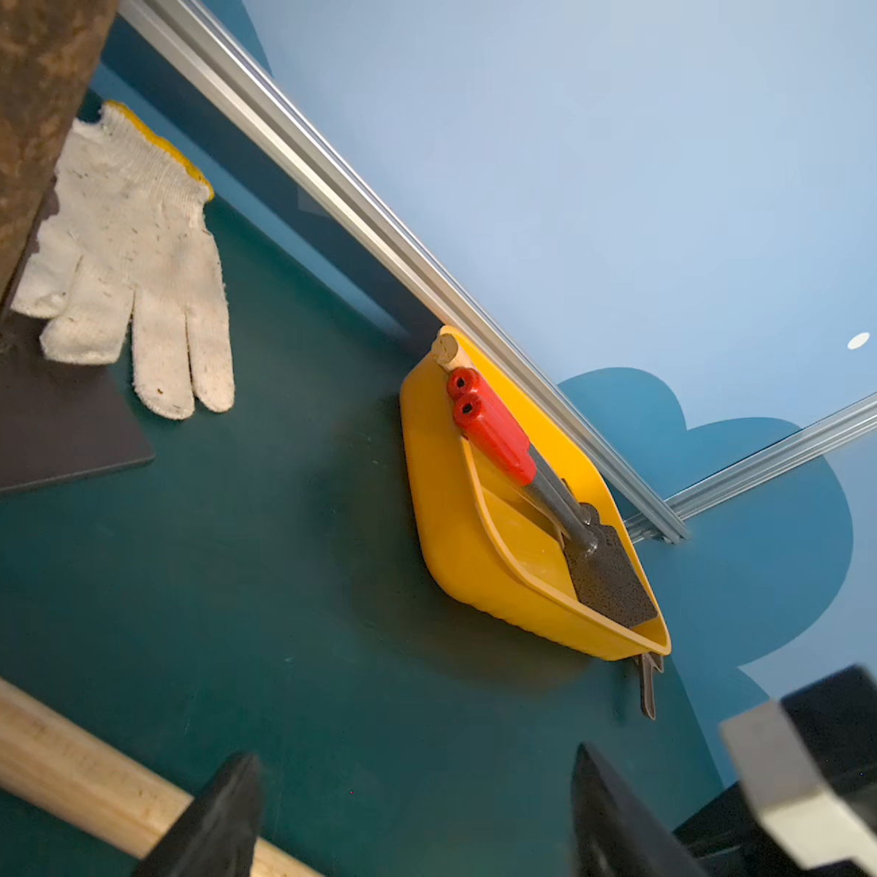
Question: From the camera's view, is it false that the white work glove is to the right of the gripper?
Answer: Yes

Question: Should the camera swing right or left to bring the white work glove toward the centre of the view?
Answer: Left

